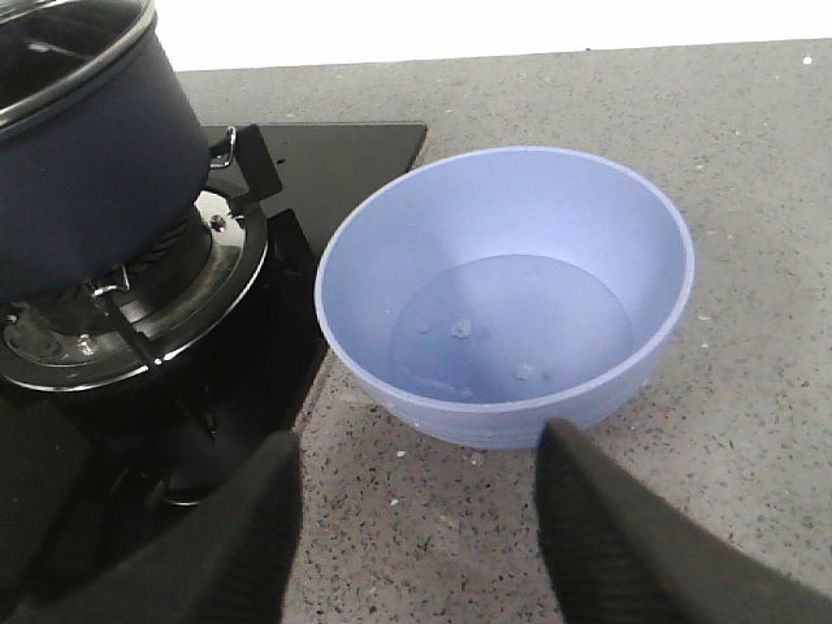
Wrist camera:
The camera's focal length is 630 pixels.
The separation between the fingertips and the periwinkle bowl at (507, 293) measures 20.5 cm.
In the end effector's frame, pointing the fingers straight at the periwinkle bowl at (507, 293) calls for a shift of 4.5 cm to the right and 3.7 cm down.
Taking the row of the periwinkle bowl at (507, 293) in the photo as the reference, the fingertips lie below it.
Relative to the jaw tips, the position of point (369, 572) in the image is lower.
